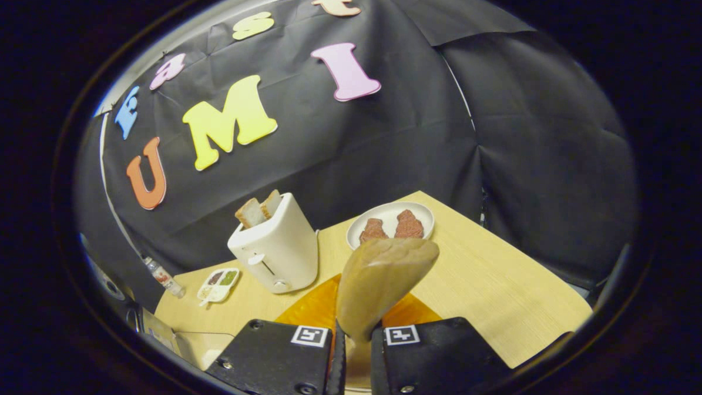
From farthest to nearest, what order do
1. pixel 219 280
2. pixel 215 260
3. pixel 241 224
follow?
pixel 215 260 → pixel 219 280 → pixel 241 224

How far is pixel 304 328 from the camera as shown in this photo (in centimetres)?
6.5

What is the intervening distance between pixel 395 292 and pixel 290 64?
2.580ft

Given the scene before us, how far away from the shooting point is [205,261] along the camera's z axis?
1.959ft

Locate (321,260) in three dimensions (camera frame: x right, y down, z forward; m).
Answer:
(-0.070, 0.163, 0.414)

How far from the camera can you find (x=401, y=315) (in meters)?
0.08

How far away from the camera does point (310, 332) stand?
0.206 ft

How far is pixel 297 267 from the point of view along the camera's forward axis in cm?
31.9

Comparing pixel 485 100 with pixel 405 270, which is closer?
pixel 405 270

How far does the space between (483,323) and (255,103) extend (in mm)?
844

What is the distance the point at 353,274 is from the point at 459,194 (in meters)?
0.79

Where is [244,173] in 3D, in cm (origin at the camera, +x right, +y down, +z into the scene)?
(-36.7, -9.6, 57.6)

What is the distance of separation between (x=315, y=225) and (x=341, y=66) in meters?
0.66

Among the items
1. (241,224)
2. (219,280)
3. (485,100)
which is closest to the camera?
(241,224)

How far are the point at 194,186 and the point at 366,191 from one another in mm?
665

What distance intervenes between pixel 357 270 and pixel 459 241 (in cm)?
31.6

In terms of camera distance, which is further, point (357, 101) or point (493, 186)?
point (493, 186)

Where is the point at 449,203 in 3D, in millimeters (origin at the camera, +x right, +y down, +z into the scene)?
(408, 25, 718)

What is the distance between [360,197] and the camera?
25.72 inches

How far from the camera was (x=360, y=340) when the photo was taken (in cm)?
7.6

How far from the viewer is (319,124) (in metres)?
0.57

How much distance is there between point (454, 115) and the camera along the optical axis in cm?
61.7

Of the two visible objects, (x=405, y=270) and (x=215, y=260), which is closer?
(x=405, y=270)
